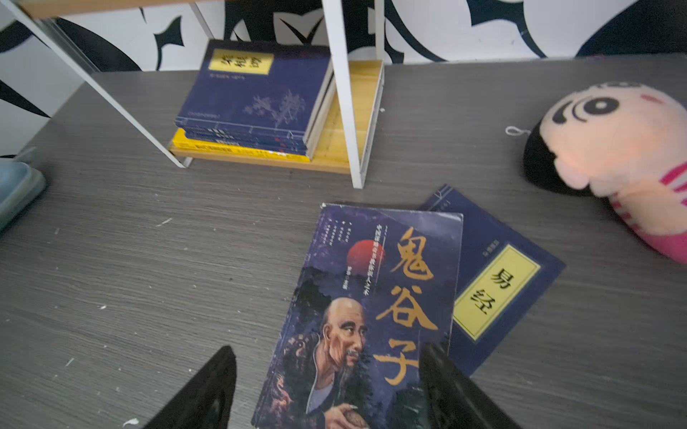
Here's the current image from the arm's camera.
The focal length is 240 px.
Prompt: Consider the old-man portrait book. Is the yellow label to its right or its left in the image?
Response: right

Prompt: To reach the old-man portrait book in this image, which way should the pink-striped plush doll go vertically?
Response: down

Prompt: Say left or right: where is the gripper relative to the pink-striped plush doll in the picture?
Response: left

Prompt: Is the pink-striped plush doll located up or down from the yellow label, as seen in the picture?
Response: up

